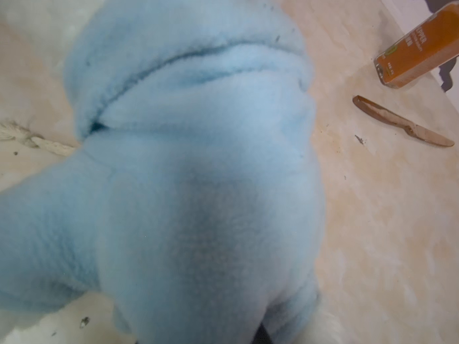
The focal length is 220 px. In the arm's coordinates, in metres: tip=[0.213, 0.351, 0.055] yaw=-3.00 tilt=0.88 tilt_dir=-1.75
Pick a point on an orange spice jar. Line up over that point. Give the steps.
Orange spice jar: at (452, 31)
Spot straight below the gripper: (173, 297)
Gap right in the image ≈ 0.284 m
Gap up in the image ≈ 0.239 m
Image right, in the arm's axes = (cos(yaw), sin(yaw)) = (cos(-3.00), sin(-3.00)) = (-0.990, -0.141)
Image up, in the arm's axes = (-sin(yaw), cos(yaw)) = (0.141, -0.990)
Move = gap right × image right + gap up × image up = 0.284 × (-0.990, -0.141) + 0.239 × (0.141, -0.990) = (-0.247, -0.277) m
New position = tip + move = (0.213, 0.351) + (-0.247, -0.277) = (-0.034, 0.074) m
Length of the move = √((-0.247)² + (-0.277)²) = 0.371 m
Lined up to begin with (within 0.02 m)? 0.371 ≥ 0.02, so no
